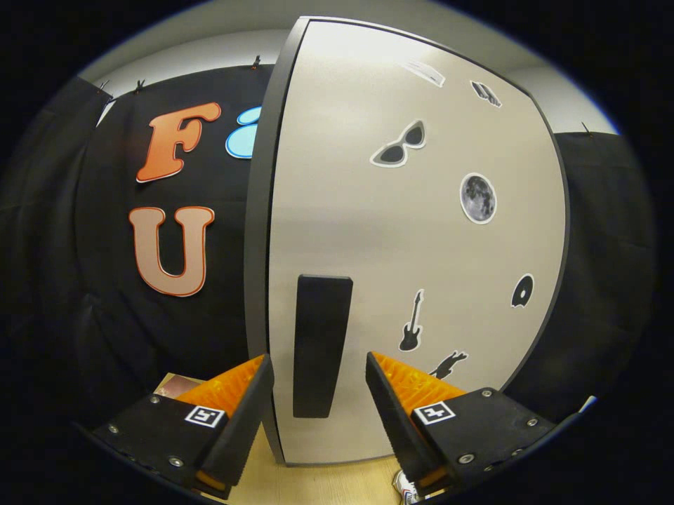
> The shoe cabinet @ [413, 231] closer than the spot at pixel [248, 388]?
no
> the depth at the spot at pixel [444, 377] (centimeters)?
The depth is 17.9 cm.
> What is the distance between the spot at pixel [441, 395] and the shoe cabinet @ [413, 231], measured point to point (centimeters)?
roughly 11.4 cm
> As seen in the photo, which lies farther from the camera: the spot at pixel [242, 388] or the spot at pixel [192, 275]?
My answer is the spot at pixel [192, 275].
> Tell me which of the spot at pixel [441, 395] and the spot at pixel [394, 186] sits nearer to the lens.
The spot at pixel [441, 395] is closer to the camera.
